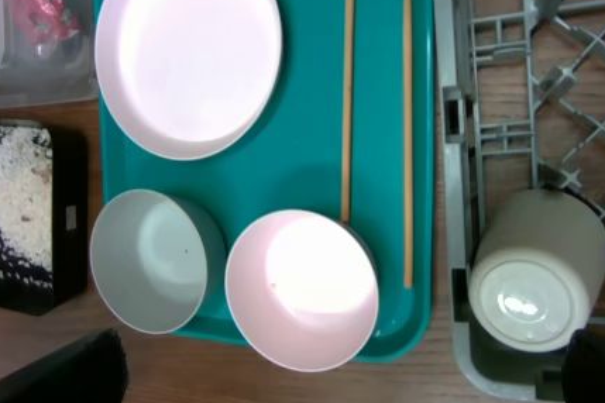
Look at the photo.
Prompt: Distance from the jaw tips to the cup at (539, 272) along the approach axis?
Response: 4.3 inches along the approach axis.

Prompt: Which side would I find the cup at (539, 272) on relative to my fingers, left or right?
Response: Hmm, right.

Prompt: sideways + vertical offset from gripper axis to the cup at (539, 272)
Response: It's 3.6 inches right and 2.2 inches down.

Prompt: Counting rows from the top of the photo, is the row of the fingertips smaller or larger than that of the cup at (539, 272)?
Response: The row number is larger for the fingertips.

